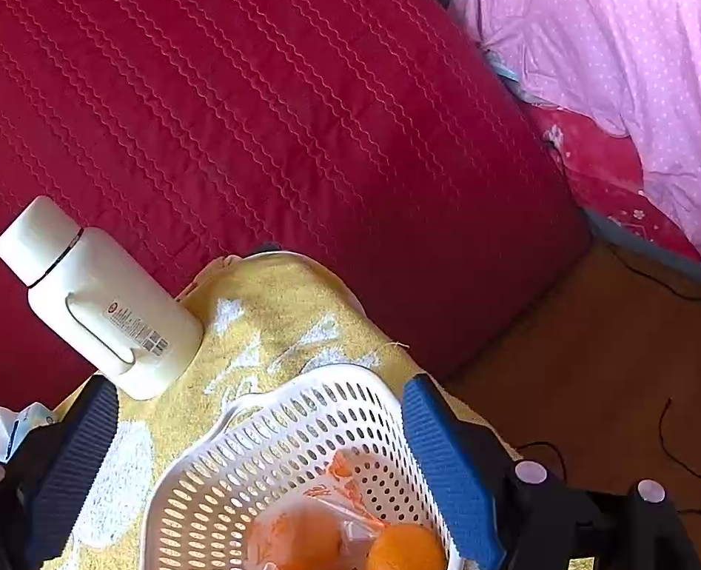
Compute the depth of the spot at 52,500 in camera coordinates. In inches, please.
3 in
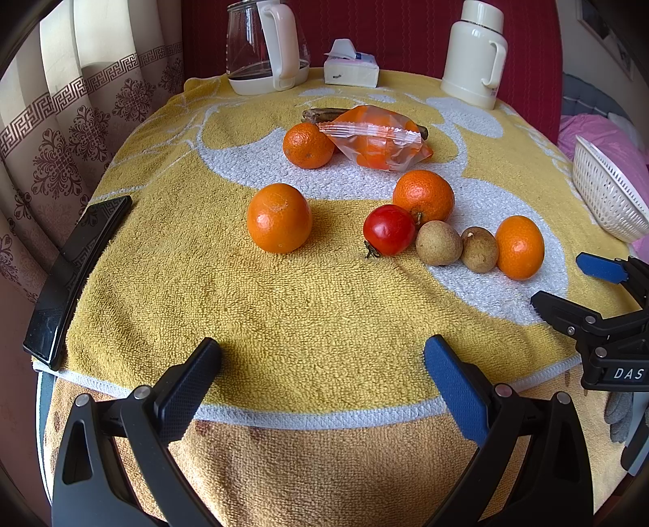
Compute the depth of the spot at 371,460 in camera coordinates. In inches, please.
3 in
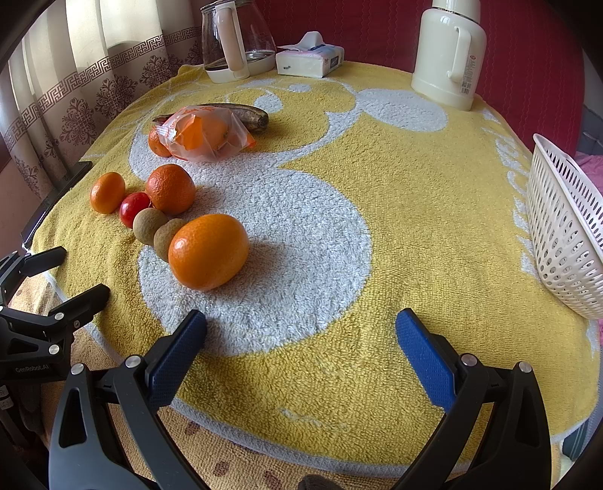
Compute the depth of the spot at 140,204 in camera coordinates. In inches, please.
6 in
